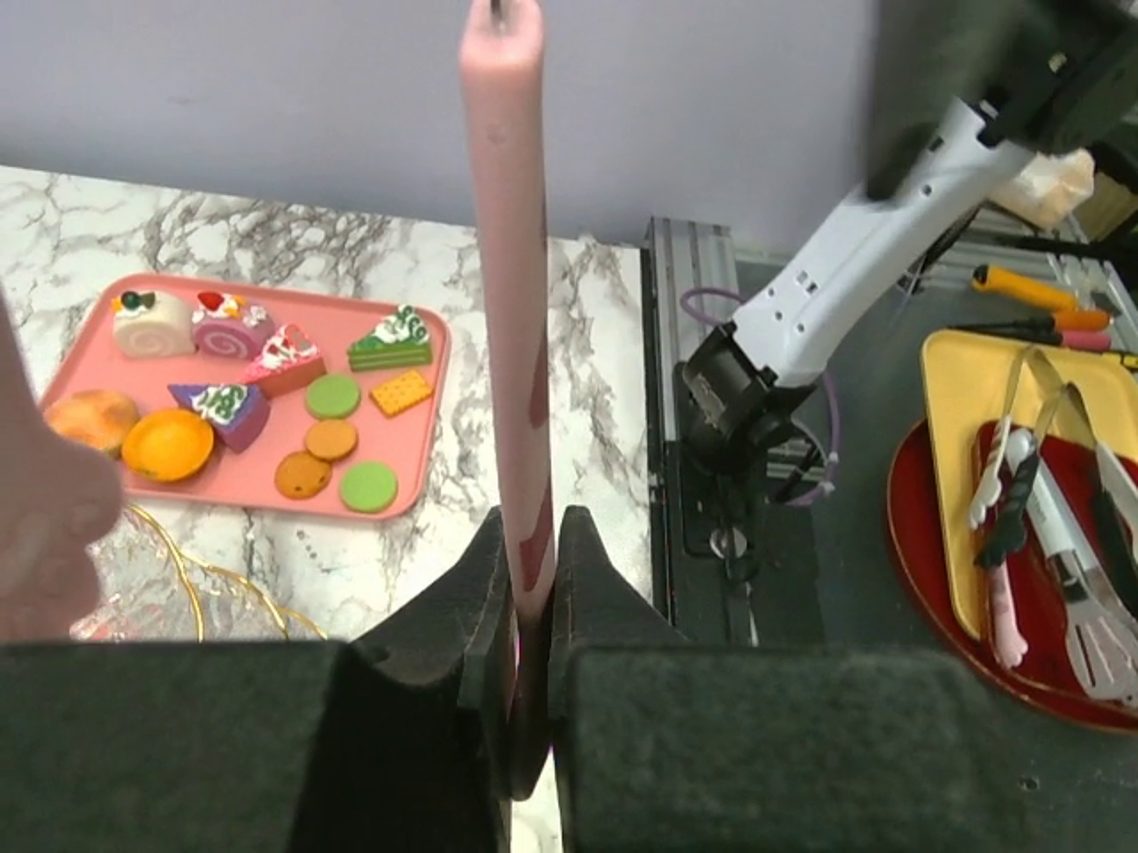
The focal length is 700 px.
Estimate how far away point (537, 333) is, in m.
0.07
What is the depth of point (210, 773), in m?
0.03
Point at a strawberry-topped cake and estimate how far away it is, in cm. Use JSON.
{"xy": [290, 359], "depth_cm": 57.4}
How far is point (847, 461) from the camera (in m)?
0.64
